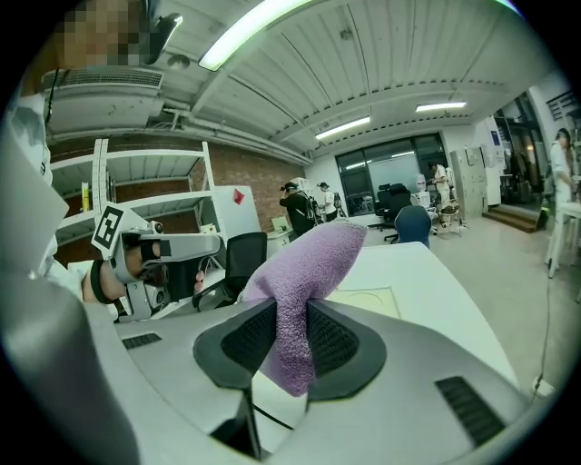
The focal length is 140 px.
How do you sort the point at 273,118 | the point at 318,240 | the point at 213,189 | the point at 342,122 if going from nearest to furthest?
the point at 318,240 < the point at 213,189 < the point at 273,118 < the point at 342,122

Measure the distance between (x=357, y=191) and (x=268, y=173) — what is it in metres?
3.039

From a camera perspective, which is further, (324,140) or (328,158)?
(328,158)

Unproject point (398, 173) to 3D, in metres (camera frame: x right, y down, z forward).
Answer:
(3.302, -1.802, 3.411)

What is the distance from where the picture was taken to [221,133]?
179.2 cm

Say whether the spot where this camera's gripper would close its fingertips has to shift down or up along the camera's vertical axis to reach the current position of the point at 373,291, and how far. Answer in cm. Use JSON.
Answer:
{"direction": "down", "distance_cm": 8.3}

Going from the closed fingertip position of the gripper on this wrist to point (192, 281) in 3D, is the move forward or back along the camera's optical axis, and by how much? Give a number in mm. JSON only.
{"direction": "forward", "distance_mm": 68}

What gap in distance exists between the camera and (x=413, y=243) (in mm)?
576

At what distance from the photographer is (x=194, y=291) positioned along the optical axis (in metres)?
0.181

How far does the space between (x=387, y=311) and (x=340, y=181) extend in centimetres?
480.5

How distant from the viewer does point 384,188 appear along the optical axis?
356.5 cm

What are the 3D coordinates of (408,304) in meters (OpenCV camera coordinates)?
(0.309, 0.194, 0.270)

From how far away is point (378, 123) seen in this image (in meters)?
2.893

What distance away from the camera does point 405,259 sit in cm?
48.0

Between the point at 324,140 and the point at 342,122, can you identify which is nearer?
the point at 342,122

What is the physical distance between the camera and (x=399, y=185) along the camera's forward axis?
2.389 metres

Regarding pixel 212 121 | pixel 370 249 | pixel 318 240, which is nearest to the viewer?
pixel 318 240

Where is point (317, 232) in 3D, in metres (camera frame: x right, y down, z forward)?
(0.023, 0.001, 0.125)

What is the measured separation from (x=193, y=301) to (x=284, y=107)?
2964 millimetres

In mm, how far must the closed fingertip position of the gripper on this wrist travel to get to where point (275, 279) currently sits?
17

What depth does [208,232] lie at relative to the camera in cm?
120.3

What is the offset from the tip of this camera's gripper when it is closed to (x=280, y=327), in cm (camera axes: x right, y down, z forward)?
(-0.1, 2.1, -1.4)

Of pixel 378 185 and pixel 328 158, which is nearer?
pixel 378 185

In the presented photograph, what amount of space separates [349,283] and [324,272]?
16.74 inches

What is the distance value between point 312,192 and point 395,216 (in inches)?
100.54

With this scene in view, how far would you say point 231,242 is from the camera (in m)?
1.146

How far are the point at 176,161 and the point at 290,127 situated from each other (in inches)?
100.23
